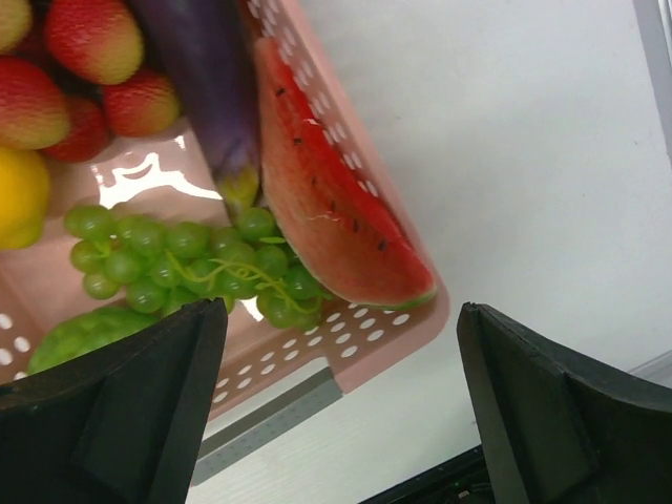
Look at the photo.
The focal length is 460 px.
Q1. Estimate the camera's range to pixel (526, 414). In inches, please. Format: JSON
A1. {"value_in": 3.7}

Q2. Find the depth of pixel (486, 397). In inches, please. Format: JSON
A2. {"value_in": 4.7}

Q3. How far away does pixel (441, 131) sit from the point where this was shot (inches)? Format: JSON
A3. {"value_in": 11.0}

